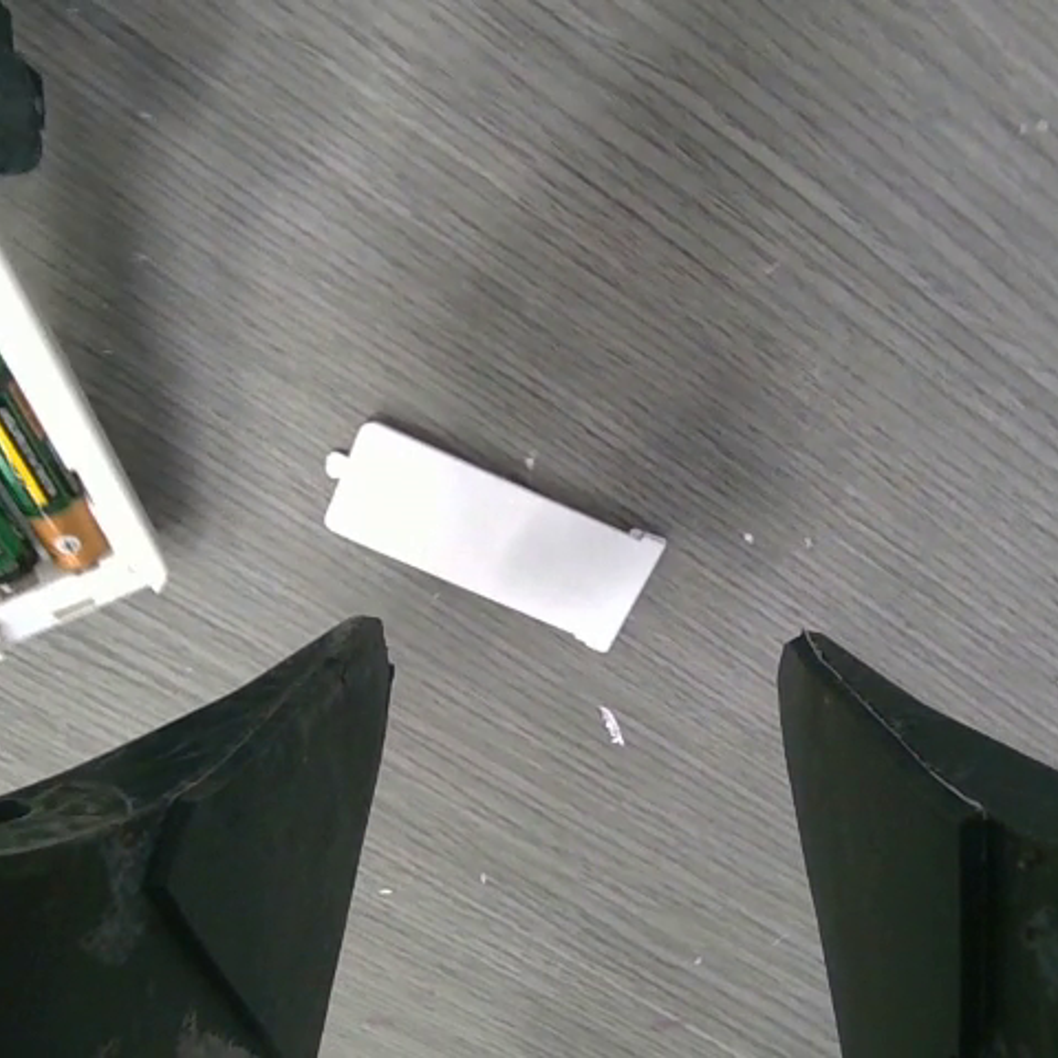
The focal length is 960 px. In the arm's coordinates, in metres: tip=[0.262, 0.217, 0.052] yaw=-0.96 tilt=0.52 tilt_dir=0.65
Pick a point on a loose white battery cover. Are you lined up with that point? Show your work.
Loose white battery cover: at (494, 534)
Spot straight below the gripper: (589, 548)
Offset right in the picture ≈ -0.019 m
Offset up in the picture ≈ 0.003 m
Picture right, in the arm's axes = (cos(yaw), sin(yaw)) = (cos(-0.96), sin(-0.96)) = (0.574, -0.819)
Picture up, in the arm's axes = (-sin(yaw), cos(yaw)) = (0.819, 0.574)
Move = offset right × picture right + offset up × picture up = -0.019 × (0.574, -0.819) + 0.003 × (0.819, 0.574) = (-0.008, 0.017) m
Target = tip + move = (0.262, 0.217) + (-0.008, 0.017) = (0.254, 0.234) m
Length of the move = √((-0.008)² + 0.017²) = 0.019 m
Lined up (within 0.02 m)? 0.019 < 0.02, so yes
